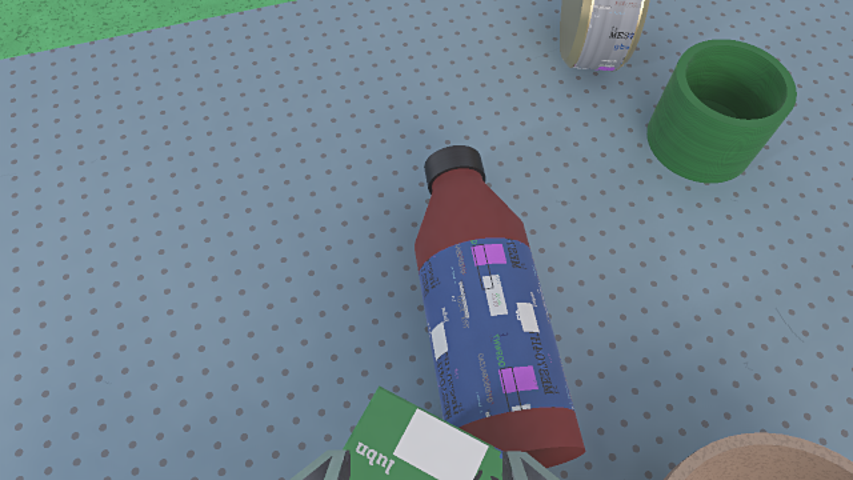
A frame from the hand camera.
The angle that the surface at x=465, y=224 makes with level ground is 11 deg.
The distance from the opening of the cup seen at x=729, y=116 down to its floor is 42 mm.
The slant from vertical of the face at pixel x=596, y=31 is 12 deg.
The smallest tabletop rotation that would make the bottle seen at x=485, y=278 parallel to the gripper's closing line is 80 deg.
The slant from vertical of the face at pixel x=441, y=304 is 38 deg.
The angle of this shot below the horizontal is 60 deg.
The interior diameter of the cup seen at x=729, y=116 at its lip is 52 mm.
